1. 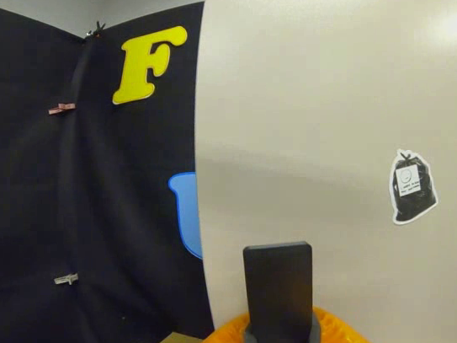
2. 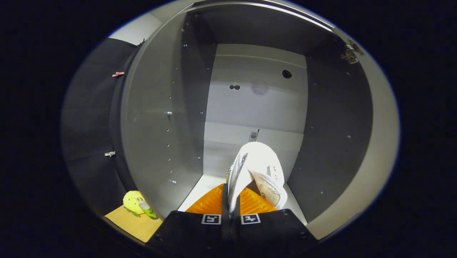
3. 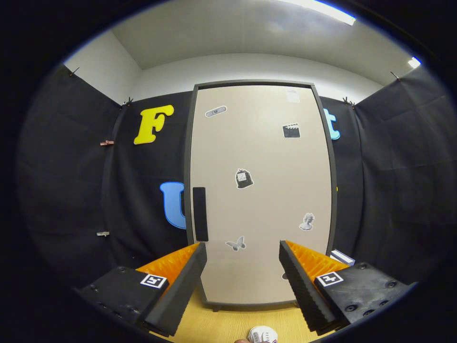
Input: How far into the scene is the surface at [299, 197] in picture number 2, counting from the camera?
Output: 0.285 m
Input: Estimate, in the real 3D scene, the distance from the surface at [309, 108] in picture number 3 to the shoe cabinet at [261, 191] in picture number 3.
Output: 0.288 m
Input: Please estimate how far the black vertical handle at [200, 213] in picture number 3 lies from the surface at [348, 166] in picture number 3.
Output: 0.957 m
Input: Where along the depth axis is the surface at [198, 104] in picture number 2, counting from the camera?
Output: 0.305 m
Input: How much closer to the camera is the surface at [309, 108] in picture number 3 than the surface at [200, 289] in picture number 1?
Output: 0.426 m
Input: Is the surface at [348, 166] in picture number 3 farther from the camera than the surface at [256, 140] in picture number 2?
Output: yes
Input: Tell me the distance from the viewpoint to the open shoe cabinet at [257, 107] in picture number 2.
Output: 0.358 m
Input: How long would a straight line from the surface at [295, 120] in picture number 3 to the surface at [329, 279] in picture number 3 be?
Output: 0.388 m
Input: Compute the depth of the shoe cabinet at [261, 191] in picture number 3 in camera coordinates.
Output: 0.338 m
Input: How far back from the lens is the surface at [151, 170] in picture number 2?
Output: 0.147 m
